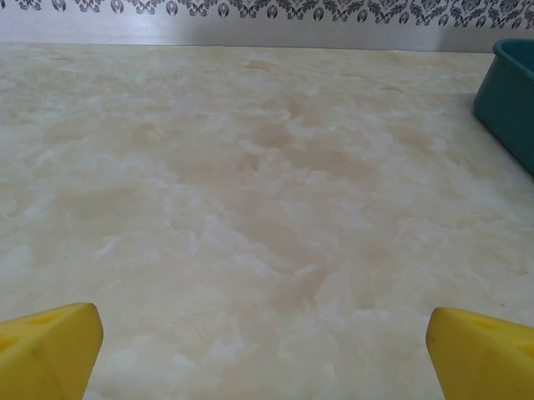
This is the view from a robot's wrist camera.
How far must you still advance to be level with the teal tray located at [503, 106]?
23.8 cm
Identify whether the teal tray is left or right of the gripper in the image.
right
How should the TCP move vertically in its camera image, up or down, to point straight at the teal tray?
up
